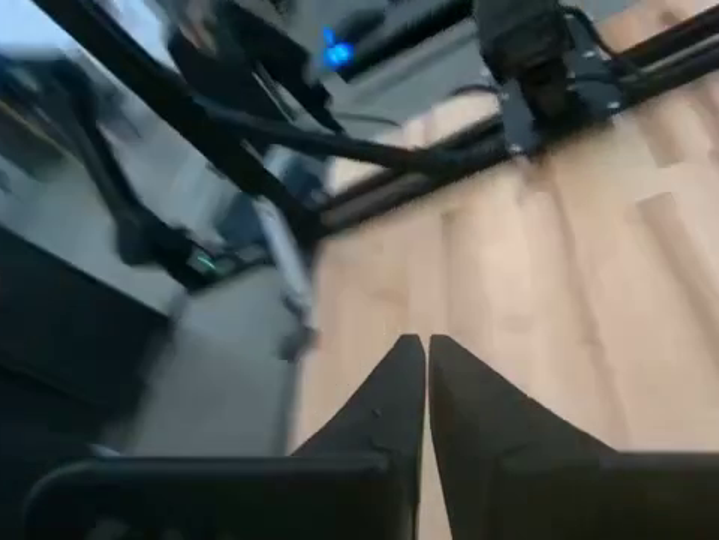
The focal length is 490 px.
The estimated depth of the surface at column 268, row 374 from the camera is 0.624 m.
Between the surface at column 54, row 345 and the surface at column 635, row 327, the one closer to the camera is the surface at column 635, row 327.
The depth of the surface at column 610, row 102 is 0.506 m.
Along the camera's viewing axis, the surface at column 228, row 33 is 1.523 m out.
